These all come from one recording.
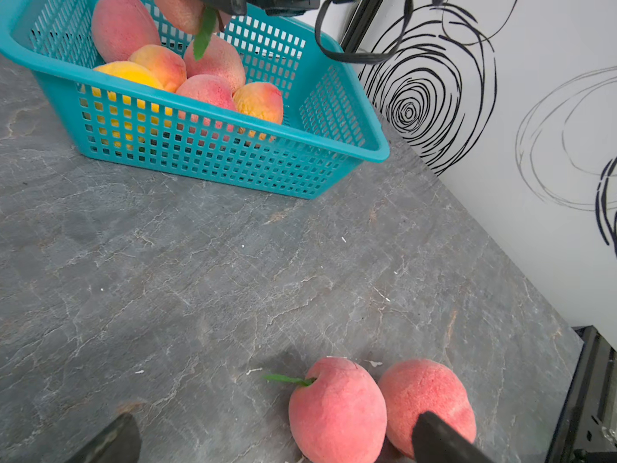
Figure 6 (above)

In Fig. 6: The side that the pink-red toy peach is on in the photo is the left.
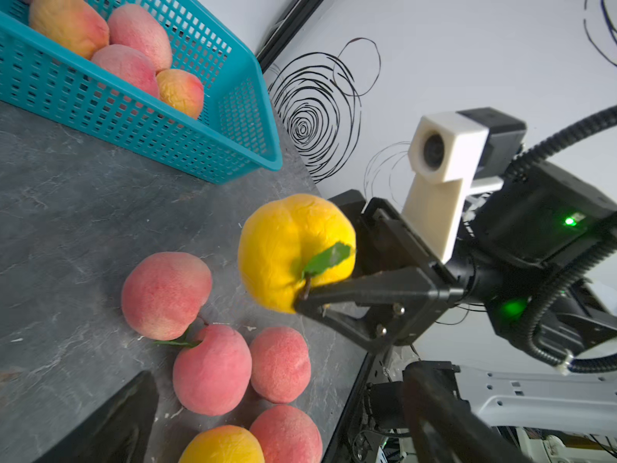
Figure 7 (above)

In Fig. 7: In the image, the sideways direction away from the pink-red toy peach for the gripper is right.
